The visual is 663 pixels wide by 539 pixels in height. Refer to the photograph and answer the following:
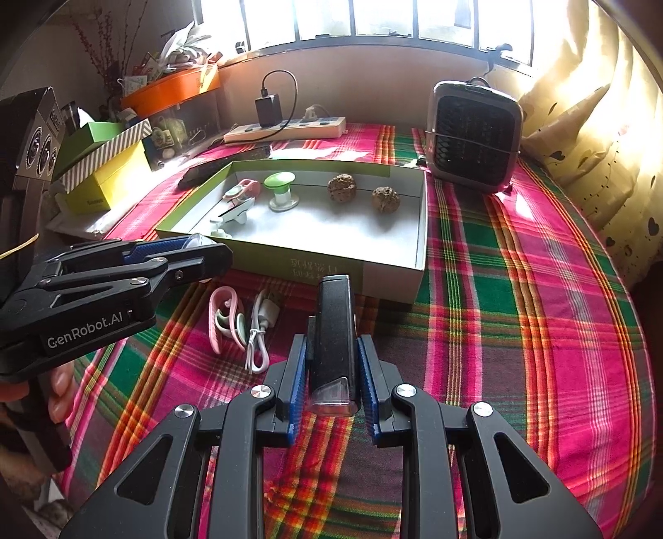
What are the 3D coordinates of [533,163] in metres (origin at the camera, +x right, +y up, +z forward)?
(0.431, 0.244, 0.371)

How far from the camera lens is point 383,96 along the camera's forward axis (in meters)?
0.47

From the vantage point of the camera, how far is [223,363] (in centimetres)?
15.3

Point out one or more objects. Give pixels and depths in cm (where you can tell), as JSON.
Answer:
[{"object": "green box", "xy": [265, 259], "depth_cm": 18.2}, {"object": "yellow box", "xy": [108, 183]}]

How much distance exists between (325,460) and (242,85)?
30.53 inches

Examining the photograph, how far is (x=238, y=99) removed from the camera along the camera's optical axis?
54.8cm

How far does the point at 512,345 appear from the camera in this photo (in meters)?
0.14

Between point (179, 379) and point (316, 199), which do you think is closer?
point (179, 379)

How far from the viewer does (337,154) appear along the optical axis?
0.36 meters

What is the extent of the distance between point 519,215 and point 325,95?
50.6 centimetres

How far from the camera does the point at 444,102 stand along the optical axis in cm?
21.7

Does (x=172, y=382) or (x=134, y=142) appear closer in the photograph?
(x=172, y=382)

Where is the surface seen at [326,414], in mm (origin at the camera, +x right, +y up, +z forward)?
(-1, -55, 92)

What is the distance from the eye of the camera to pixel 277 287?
0.19 metres

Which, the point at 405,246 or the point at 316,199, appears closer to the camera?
the point at 405,246

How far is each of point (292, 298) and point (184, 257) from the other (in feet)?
0.29

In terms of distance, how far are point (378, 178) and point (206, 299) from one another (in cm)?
20.8

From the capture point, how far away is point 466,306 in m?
0.17
